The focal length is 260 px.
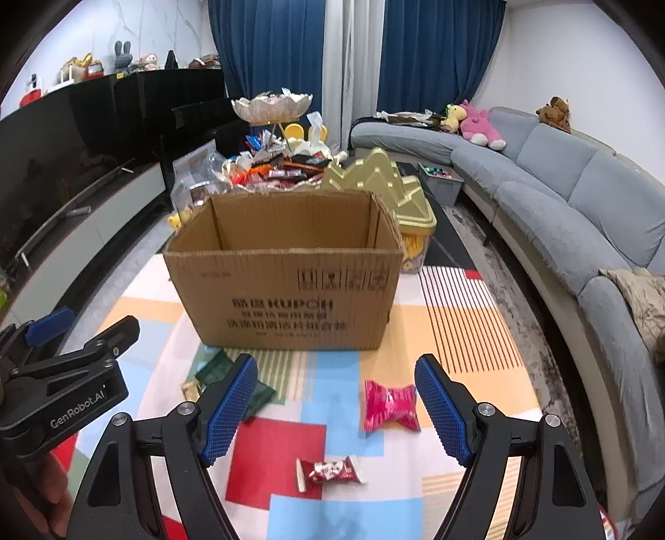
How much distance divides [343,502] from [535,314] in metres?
1.13

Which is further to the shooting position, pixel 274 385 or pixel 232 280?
pixel 274 385

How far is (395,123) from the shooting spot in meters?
1.69

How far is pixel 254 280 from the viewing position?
8.98 inches

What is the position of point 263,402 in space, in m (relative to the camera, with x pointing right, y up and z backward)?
(-0.081, -0.130, -0.258)

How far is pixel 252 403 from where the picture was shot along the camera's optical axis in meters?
0.25

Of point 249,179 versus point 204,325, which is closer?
point 204,325

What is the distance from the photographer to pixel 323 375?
29.2 cm

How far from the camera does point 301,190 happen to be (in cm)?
32.0

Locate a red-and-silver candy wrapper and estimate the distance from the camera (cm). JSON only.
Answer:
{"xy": [330, 472], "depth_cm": 19.3}

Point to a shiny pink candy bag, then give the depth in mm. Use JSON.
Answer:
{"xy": [390, 406], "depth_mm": 231}

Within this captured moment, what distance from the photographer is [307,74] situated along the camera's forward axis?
180.7cm

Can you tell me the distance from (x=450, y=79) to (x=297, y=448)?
295.7 cm

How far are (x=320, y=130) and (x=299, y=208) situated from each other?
1.722ft

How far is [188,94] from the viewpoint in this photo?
1.46 metres

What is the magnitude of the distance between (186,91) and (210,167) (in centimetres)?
186.2

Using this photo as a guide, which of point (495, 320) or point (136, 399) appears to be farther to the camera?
point (495, 320)

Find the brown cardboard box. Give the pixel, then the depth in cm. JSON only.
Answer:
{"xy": [282, 287], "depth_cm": 23.5}

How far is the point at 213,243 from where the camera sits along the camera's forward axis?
0.33m

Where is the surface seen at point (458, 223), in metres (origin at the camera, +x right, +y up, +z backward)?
(0.754, 0.386, -1.423)
